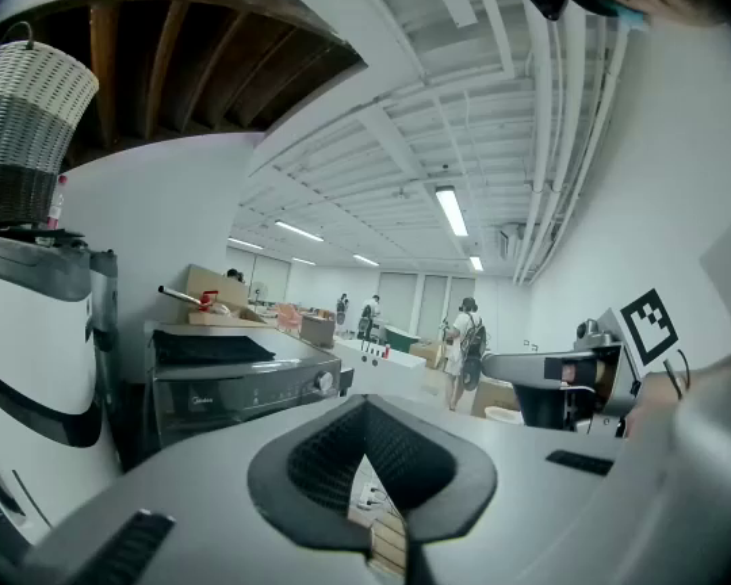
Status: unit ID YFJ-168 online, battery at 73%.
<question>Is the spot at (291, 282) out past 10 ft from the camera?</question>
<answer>Yes.</answer>
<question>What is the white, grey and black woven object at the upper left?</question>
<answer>A basket</answer>
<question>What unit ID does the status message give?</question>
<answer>The unit ID is YFJ-168.</answer>
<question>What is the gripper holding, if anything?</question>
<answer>Nothing that can be seen</answer>
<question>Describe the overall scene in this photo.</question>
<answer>A wide-angle view shows a bright white room with exposed pipes and long ceiling lights. Several people stand in the background among boxes and equipment, while appliances and a woven basket are on the left. A black-and-white square marker is visible on the right.</answer>
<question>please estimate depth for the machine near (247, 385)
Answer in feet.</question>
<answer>From the lens, the machine near (247, 385) is about 1.5 ft away.</answer>
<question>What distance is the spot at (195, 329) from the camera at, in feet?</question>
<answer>Relative to the camera, the spot at (195, 329) sits at a depth of 2.2 ft.</answer>
